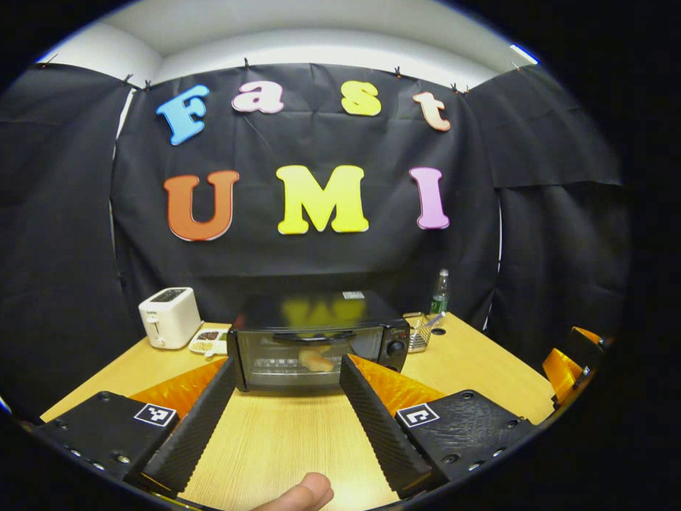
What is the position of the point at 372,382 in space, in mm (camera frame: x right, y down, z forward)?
(21, 76, 108)

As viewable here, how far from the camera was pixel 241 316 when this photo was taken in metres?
0.409

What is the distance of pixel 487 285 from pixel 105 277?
1661mm

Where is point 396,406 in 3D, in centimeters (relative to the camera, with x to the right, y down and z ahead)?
(3.0, 7.5, 8.2)

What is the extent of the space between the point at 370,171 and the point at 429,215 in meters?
0.310

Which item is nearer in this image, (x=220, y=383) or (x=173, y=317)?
(x=220, y=383)

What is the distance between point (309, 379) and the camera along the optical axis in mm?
384

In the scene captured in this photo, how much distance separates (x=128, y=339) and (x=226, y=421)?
29.42 inches

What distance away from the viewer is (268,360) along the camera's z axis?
36.2 centimetres

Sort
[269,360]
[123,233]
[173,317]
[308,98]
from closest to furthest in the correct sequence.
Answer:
1. [269,360]
2. [173,317]
3. [123,233]
4. [308,98]

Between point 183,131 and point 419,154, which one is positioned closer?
point 183,131

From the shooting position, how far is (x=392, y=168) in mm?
869

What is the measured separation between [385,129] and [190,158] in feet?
2.662

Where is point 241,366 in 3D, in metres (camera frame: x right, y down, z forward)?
(-0.171, 0.233, 0.352)

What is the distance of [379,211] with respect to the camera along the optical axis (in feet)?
2.859

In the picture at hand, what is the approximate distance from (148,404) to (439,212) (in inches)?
40.77

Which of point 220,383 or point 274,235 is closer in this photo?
point 220,383

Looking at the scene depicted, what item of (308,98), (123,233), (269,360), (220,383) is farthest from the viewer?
(308,98)

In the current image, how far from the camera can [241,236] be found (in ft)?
2.526

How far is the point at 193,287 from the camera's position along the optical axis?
740 mm

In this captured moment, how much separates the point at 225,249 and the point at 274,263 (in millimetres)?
189

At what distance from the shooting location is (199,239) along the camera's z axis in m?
0.736

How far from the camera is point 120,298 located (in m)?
0.599
